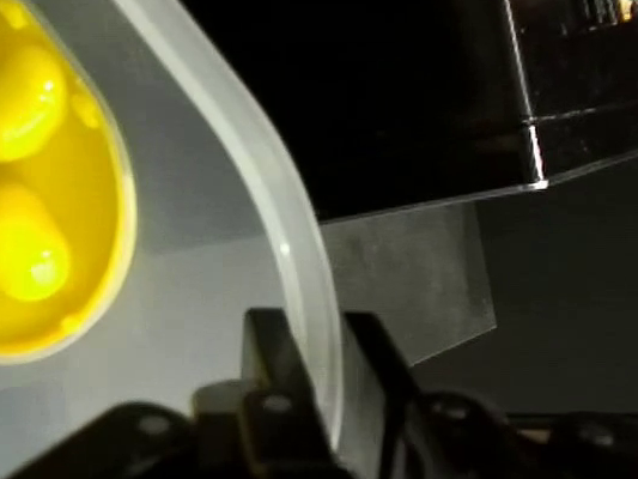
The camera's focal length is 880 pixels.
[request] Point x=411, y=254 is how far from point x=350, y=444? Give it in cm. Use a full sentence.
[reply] In the real scene, point x=350, y=444 and point x=411, y=254 are separated by 84.7 centimetres, point to point.
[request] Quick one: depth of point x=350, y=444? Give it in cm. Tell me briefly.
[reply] Looking through the camera, point x=350, y=444 is about 16.1 centimetres away.
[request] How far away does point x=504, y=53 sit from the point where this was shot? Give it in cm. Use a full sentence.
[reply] The distance between the camera and point x=504, y=53 comes out to 44.2 centimetres.
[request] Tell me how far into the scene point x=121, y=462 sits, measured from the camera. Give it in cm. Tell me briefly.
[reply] The scene depth at point x=121, y=462 is 10.7 centimetres.
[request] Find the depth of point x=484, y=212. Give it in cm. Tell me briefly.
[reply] The depth of point x=484, y=212 is 114.1 centimetres.
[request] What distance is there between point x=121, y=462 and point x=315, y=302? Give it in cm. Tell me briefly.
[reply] The distance from point x=121, y=462 to point x=315, y=302 is 6.6 centimetres.
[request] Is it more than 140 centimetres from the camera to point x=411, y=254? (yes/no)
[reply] no
